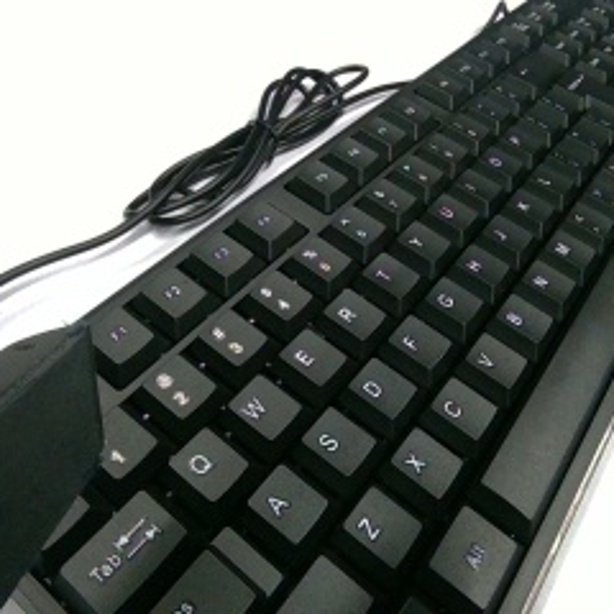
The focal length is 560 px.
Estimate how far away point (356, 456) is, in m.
0.131
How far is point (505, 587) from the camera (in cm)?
12.1
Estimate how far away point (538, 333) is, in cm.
16.0
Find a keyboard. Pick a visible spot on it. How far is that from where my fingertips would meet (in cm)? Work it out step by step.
Where the fingertips would meet: pixel (367, 343), depth ≈ 11.4 cm
Keyboard: pixel (369, 354), depth ≈ 15.4 cm
Ahead = object depth - fingertip depth = 15.4 - 11.4 = 4.0 cm
Right of the fingertips ≈ 0.4 cm
Down from the fingertips ≈ 0.6 cm
Distance = √(ahead² + right² + down²) = √(4.0² + 0.4² + 0.6²) = 4.1 cm
